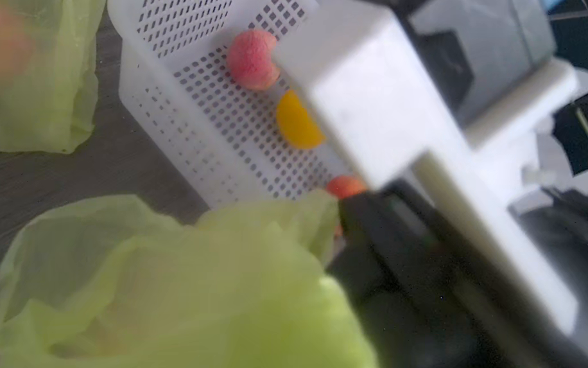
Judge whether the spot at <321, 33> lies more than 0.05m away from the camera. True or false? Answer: true
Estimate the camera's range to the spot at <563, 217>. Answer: 0.131m, roughly.
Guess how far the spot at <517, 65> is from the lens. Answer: Approximately 0.079m.
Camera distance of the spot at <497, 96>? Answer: 0.081m.
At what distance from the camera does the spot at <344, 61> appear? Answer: It's roughly 0.069m from the lens.
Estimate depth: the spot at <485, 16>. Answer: It's roughly 0.073m from the lens.
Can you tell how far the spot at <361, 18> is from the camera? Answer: 0.071m.
